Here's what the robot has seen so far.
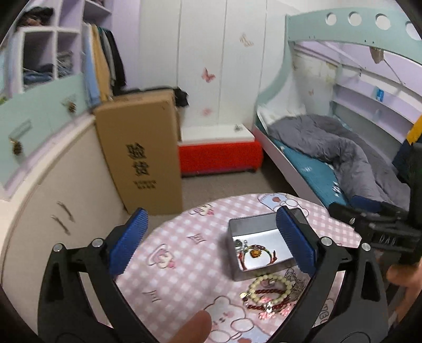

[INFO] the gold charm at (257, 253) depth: 26.0 centimetres.
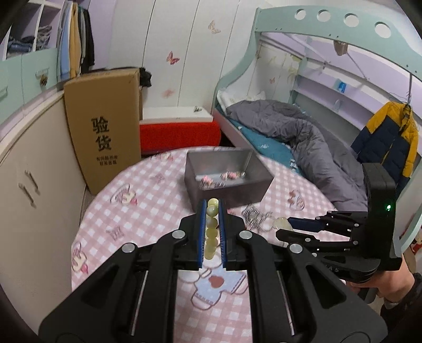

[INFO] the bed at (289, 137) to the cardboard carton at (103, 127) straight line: 130.1 centimetres.
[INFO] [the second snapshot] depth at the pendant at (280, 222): 21.3 centimetres.
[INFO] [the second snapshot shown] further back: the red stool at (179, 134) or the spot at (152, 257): The red stool at (179, 134).
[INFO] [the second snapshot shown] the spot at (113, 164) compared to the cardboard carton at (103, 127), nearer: The cardboard carton at (103, 127).
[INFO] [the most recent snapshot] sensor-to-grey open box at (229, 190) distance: 25.2 centimetres.
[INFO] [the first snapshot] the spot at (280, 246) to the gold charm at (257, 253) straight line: 5.2 centimetres.
